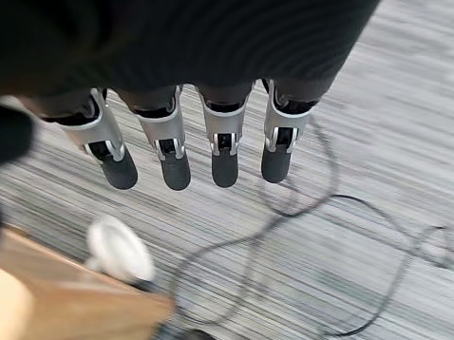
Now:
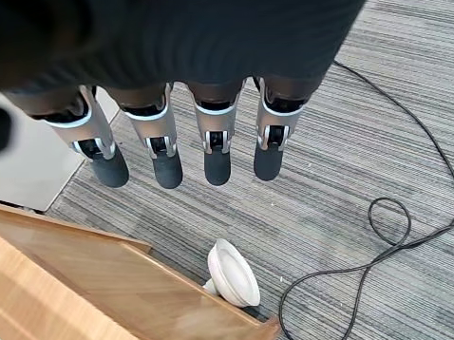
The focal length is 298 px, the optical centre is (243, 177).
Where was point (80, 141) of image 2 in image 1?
on the gripper
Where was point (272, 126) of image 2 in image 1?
on the gripper
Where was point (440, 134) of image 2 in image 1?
[321, 121]
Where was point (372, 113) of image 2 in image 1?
hidden
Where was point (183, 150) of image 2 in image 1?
hidden
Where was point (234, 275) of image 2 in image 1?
[120, 248]
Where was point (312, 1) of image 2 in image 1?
on the gripper
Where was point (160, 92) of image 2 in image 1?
on the gripper
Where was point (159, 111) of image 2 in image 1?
on the gripper
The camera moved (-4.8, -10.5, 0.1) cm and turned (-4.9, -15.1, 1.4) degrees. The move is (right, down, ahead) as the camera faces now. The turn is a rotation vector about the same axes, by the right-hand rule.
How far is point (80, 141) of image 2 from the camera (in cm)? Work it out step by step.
Match in image 1: it moves with the camera, so can't triangulate
Depth ≈ 11.5 cm
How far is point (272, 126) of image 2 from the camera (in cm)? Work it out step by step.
Match in image 1: it moves with the camera, so can't triangulate
Depth ≈ 12.7 cm
